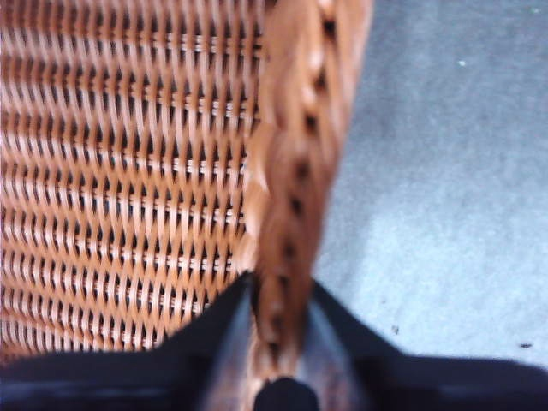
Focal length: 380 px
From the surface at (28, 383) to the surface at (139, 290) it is 0.138m.
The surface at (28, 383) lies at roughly 0.054m from the camera.
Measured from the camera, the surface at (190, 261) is 0.179m away.
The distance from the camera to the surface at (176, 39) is 0.149m.
